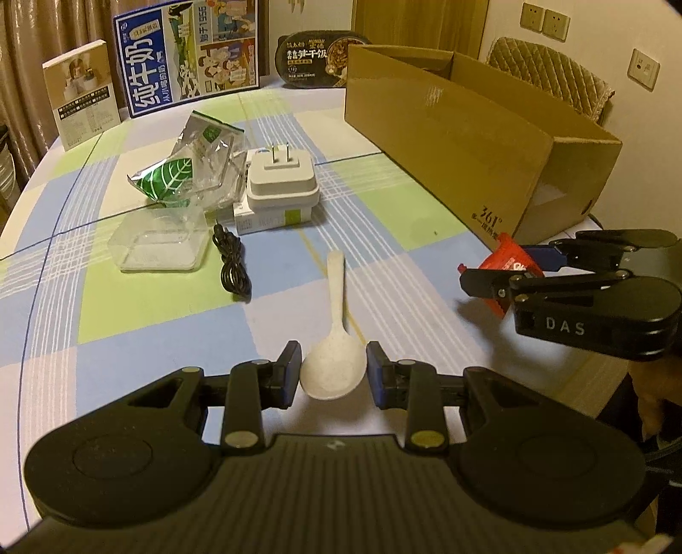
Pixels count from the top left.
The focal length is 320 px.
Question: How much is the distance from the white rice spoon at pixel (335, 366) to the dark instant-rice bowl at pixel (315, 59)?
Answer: about 61.5 cm

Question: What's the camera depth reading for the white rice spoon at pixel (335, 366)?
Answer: about 15.6 cm

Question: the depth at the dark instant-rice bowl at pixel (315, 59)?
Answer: about 54.2 cm

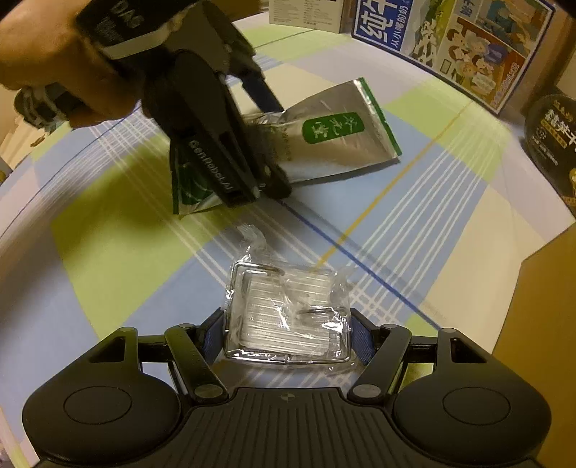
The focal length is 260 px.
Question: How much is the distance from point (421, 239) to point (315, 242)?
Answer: about 8.5 cm

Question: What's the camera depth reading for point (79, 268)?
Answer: about 17.6 cm

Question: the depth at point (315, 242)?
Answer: about 19.1 cm

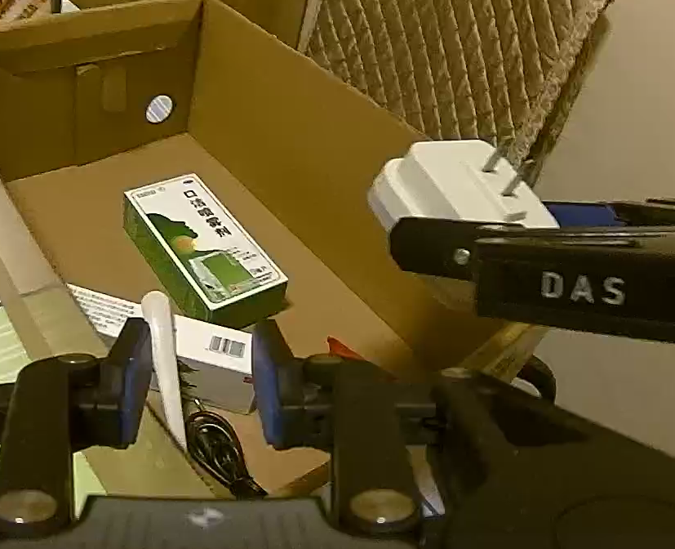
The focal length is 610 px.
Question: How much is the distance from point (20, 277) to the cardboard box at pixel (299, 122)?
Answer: about 21.8 cm

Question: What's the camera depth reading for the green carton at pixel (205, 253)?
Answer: about 36.6 cm

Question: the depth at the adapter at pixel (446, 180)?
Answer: about 21.7 cm

